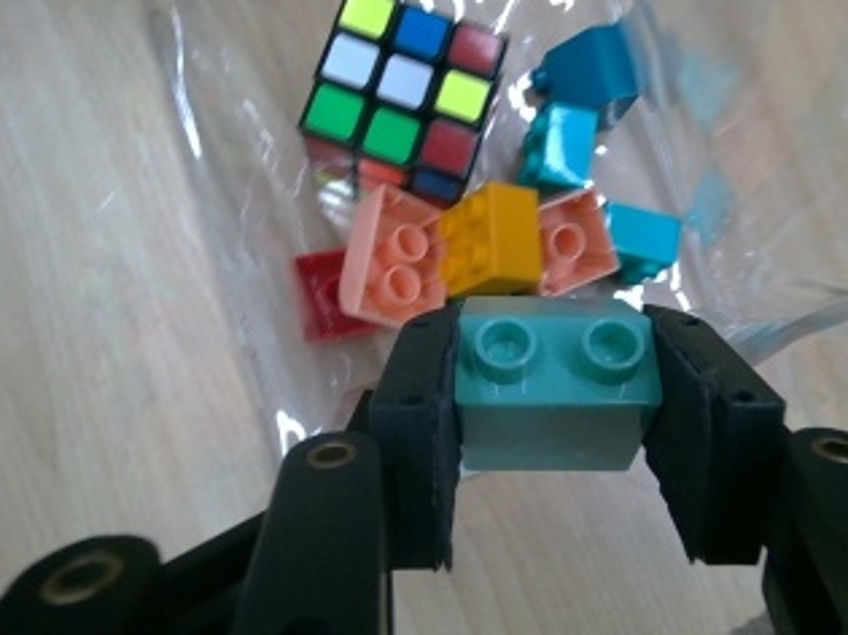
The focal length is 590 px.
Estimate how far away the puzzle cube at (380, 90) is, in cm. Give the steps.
Real span ≈ 5.4 cm
Opposite edges: (319, 70), (482, 124)
Span in pixels = √((482 - 319)² + (124 - 70)²) = 172 px
Depth = focal length × real span / span in pixels = 590 × 5.4 / 172 = 18.5 cm
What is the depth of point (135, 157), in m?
0.225
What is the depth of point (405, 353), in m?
0.086
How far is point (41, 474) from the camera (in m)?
0.206
